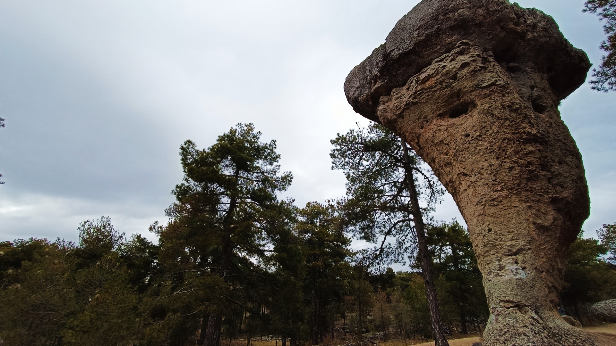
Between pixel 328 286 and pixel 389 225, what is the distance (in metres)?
9.08

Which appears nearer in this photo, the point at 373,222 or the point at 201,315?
the point at 373,222

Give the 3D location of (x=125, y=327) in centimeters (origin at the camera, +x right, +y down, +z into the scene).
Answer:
(-537, 457, 743)

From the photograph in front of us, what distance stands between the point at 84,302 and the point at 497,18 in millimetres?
15051

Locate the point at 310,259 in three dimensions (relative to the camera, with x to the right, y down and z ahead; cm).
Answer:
(15, 602, 1761)

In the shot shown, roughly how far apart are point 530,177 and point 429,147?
1781mm

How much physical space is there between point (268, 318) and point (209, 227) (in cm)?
502

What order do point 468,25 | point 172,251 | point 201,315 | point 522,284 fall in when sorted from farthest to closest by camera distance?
point 201,315
point 172,251
point 468,25
point 522,284

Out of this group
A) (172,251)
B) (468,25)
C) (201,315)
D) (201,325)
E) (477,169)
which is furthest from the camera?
(201,325)

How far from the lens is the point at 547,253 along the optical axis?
375cm

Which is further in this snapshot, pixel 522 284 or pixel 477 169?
pixel 477 169

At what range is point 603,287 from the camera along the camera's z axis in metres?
16.3

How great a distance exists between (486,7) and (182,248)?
11725 millimetres

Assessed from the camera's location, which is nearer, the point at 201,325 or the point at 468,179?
the point at 468,179

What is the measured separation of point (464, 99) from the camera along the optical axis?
16.0 feet

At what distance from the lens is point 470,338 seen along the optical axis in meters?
12.9

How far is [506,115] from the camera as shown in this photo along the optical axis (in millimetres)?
4301

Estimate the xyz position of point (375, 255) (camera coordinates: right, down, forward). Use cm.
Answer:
(266, 326, 998)

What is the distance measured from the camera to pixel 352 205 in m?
9.49

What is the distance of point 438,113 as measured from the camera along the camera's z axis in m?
5.23

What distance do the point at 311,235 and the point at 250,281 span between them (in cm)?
725

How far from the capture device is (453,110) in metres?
5.09

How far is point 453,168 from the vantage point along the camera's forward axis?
15.8 feet
